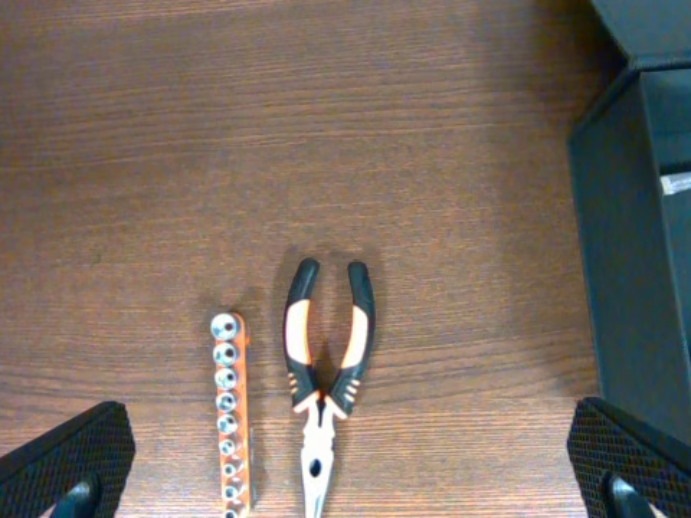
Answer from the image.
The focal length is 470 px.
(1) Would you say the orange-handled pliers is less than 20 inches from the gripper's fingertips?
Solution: yes
